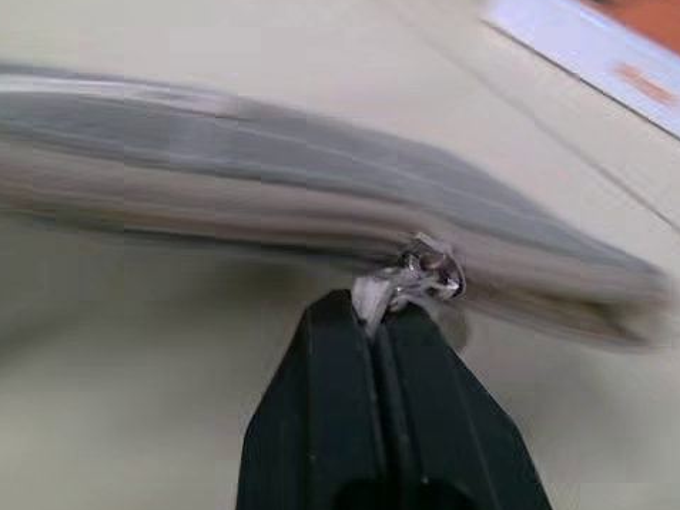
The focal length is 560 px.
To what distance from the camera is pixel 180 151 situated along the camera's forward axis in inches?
3.45

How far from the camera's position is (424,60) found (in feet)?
0.885

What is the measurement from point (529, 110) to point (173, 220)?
0.213 meters

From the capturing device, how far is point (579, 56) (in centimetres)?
27.1

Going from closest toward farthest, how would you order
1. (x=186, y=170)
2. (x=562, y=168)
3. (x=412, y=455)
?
1. (x=412, y=455)
2. (x=186, y=170)
3. (x=562, y=168)

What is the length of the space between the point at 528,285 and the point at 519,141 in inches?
6.25

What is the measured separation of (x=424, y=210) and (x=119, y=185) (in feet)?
0.153

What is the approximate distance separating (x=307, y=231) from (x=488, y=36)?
0.814ft

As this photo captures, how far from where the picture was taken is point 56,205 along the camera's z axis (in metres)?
0.078

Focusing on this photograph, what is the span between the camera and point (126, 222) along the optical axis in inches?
3.24

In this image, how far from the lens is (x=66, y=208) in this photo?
7.9 cm

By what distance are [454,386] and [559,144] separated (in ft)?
0.653

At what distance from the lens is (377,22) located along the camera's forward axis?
288 mm

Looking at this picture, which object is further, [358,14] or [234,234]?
[358,14]

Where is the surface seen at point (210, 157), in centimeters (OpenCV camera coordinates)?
(-2.0, -1.5, 8.8)

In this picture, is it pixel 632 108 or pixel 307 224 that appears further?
pixel 632 108

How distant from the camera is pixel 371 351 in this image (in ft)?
0.243

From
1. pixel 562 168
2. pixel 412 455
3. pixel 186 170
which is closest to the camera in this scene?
pixel 412 455

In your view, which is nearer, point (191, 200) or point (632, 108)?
point (191, 200)

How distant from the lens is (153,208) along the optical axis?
3.21 inches

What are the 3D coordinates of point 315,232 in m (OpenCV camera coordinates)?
(-0.004, -0.003, 0.088)

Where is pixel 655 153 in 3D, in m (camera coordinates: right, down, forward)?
(0.133, -0.043, 0.249)
